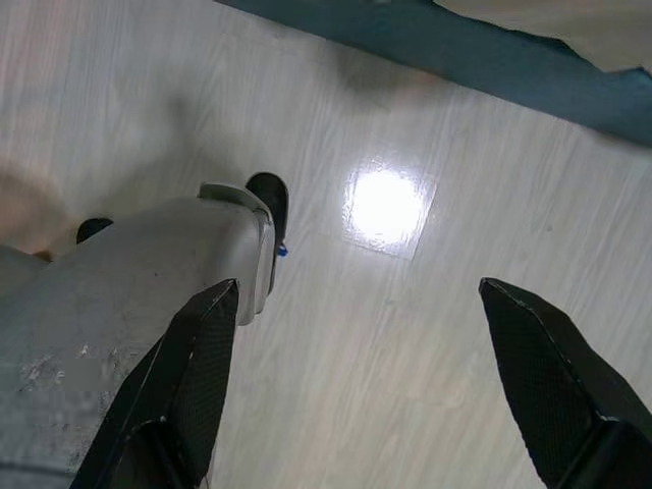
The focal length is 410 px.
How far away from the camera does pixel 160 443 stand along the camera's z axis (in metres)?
0.068

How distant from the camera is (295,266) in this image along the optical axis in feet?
2.084

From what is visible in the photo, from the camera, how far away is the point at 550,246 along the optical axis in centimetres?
62.1

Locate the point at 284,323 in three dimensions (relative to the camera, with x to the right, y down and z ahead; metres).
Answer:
(-0.066, 0.132, 0.652)

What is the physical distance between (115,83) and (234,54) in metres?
0.175

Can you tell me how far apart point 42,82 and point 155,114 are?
16.4 cm

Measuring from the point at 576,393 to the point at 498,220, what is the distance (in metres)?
0.592

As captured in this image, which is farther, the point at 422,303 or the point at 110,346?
the point at 422,303

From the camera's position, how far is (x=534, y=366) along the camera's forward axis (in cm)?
8.5

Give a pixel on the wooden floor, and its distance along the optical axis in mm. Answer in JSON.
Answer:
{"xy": [406, 307], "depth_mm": 645}

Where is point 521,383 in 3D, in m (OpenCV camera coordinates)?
(0.042, 0.031, 0.090)

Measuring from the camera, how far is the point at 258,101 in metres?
0.588

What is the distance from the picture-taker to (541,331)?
0.083 meters

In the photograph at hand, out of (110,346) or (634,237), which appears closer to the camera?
(110,346)

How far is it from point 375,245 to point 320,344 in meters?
0.183

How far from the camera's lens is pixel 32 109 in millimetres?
588

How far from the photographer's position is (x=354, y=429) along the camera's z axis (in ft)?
2.238
